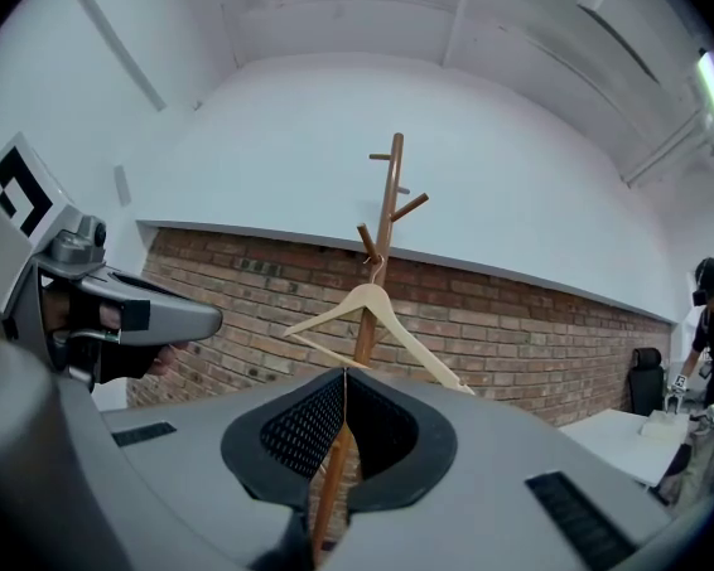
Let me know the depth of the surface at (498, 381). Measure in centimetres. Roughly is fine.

59

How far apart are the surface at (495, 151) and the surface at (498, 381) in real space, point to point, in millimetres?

956

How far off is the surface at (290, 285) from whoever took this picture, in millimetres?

697

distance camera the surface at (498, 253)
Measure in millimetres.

560

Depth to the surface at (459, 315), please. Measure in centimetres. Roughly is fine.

64

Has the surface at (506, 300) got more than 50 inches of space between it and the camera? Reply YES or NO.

NO

